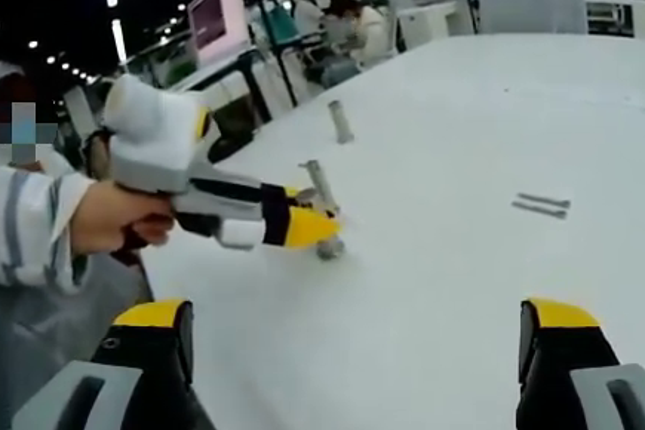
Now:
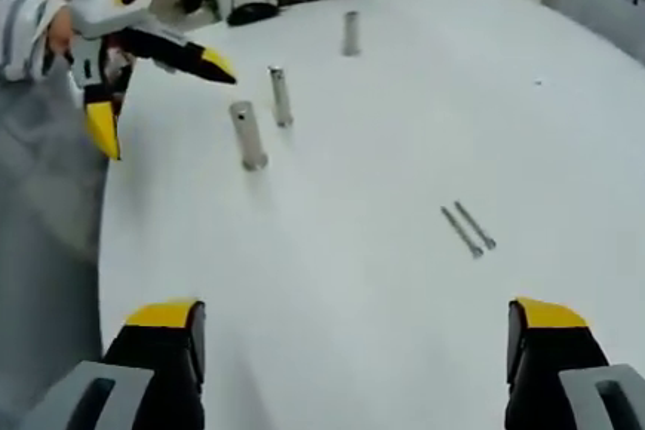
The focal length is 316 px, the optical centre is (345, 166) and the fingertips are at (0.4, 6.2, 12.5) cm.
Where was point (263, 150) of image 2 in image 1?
[335, 236]
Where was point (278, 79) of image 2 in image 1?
[315, 171]
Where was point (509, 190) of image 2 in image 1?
[548, 165]
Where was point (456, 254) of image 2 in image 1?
[549, 225]
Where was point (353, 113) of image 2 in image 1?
[388, 178]
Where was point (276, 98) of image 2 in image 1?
[321, 188]
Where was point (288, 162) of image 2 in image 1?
[361, 240]
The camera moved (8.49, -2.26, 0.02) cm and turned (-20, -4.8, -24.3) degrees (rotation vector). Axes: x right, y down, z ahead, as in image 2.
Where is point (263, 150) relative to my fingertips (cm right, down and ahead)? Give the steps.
Same point in image 1: (335, 236)
Lens distortion: small
Without the rotation = (335, 236) rotated by (20, 4.8, 24.3) degrees = (356, 123)
Disparity in x = 356 − 263 = 93 px
Pixels from centre = 356 − 345 = 11 px
Depth = (focal length × move right − pixels from centre × move ahead) / disparity = (316 × 8.49 − 11 × 0.02) / 93 = (2682.84 − 0.22) / 93 = 2682.62 / 93 = 28.8 cm
Right of the camera ≈ -7.7 cm
Down from the camera ≈ -1.5 cm
From the fingertips = (right, down, depth) − fingertips = (-7.7, -1.5, 28.8) − (0.4, 6.2, 12.5) = (-8.1, -7.7, 16.3) cm
Is that point where the fingertips would close? no
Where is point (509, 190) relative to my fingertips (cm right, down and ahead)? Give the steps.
Same point in image 1: (548, 165)
Lens distortion: too large to triangulate
Depth ≈ 26.2 cm
Right of the camera ≈ 15.0 cm
Down from the camera ≈ 2.2 cm
From the fingertips = (right, down, depth) − fingertips = (15.0, 2.2, 26.2) − (0.4, 6.2, 12.5) = (14.6, -4.0, 13.7) cm
Is that point where the fingertips would close? no
